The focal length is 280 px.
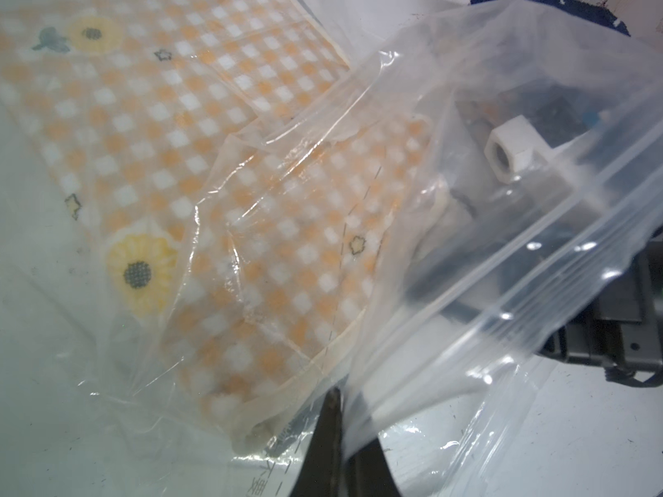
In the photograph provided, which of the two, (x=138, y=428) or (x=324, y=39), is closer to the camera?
(x=138, y=428)

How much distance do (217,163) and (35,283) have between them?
0.459 feet

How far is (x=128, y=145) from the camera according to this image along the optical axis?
23.0 cm

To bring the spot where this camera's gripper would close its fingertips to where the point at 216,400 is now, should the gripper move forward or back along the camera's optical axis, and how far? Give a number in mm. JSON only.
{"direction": "forward", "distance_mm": 102}

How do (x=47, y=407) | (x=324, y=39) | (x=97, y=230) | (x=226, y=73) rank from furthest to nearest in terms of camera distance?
(x=324, y=39)
(x=226, y=73)
(x=97, y=230)
(x=47, y=407)

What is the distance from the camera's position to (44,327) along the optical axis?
0.192 m

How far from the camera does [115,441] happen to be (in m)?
0.182

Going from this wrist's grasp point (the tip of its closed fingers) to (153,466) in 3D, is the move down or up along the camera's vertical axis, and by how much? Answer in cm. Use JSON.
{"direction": "down", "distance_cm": 7.8}

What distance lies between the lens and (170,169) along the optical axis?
0.754 ft

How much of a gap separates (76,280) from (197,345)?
0.092 m

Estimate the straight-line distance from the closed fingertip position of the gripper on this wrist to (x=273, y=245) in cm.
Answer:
14.4

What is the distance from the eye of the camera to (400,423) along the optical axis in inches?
8.68

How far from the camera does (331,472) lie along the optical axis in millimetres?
63

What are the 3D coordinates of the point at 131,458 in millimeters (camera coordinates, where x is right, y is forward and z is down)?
(-123, 181, 122)

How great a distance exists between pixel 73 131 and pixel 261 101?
145 millimetres

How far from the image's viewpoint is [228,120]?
0.243m

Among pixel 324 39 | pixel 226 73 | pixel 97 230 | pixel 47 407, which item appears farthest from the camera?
pixel 324 39

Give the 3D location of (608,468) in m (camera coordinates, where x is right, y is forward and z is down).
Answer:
(0.260, 0.245, 0.192)

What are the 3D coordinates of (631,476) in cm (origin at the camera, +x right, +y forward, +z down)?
(28.4, 24.7, 20.2)

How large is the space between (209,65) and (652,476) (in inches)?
21.75

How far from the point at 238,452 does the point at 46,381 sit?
0.126m

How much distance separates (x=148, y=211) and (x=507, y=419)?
34.2cm

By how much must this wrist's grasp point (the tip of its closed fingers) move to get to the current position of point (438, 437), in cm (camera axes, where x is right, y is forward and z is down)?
(8.2, 12.8, 9.5)

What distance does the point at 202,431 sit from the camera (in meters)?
0.191

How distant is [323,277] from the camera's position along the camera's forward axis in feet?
0.719

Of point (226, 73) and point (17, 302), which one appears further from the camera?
point (226, 73)
